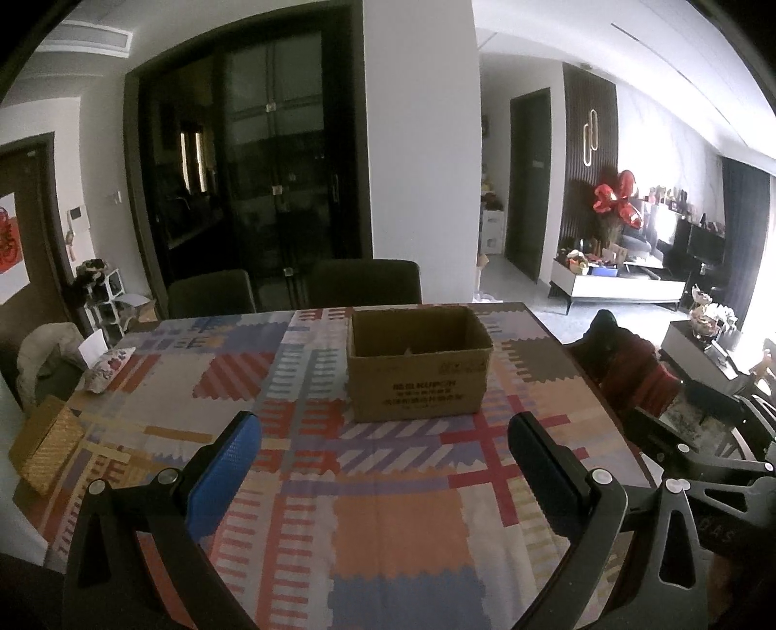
I'm about to grab the cardboard box located at x=413, y=362. How wide is it? Use a full sentence.
Answer: To fit around the cardboard box located at x=413, y=362, the fingers should spread 22.1 cm.
Give me the range from the camera to the cardboard box located at x=413, y=362. Use a full sentence.
Answer: The range from the camera to the cardboard box located at x=413, y=362 is 44.4 cm.
